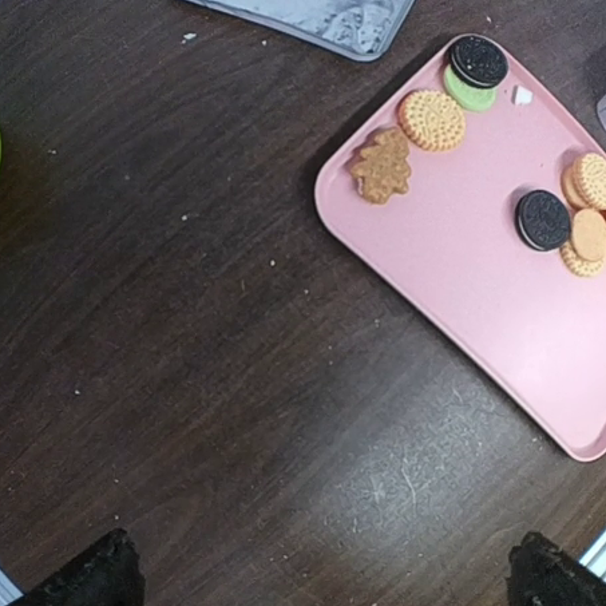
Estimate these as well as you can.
Prompt: Report the black cookie at x=542, y=216's offset above or below the gripper's aim line in the gripper frame. Answer in millimeters. No need to be exact.
Response: up 42 mm

Prompt: For alignment with the tray at x=557, y=337, is a rightward move of the end effector required?
Response: yes

Prompt: I'd like the distance from the camera to the tray at x=557, y=337. Answer in millimeters. No need to be exact.
Response: around 309 mm

Prompt: left or right of the gripper, the black cookie at x=542, y=216?
Response: right

Prompt: How far should I advance the hand so its fingertips are level with the black cookie at x=542, y=216 in millimeters? No need to be exact.
Response: around 242 mm

